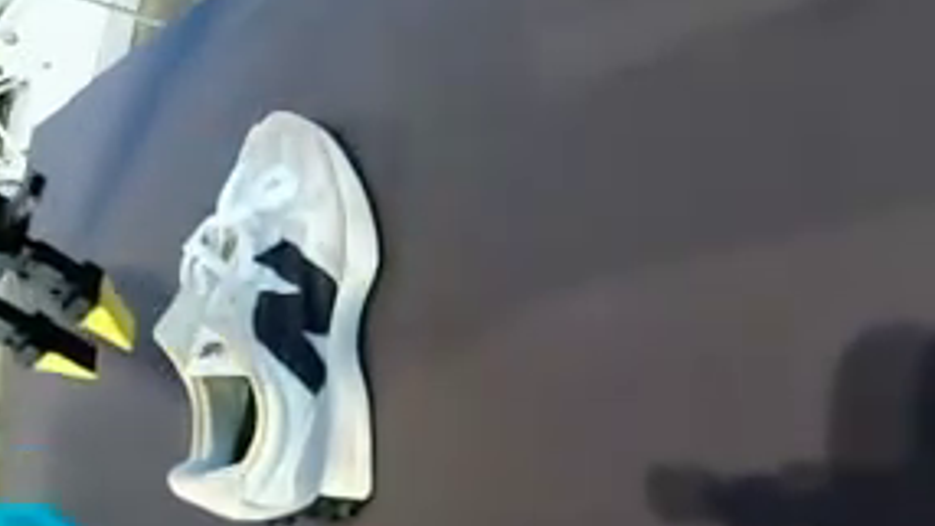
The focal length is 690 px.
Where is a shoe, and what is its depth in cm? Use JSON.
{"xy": [256, 328], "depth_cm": 41.2}
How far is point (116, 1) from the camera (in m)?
2.817
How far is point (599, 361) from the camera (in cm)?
34.5
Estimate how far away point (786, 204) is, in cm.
28.1
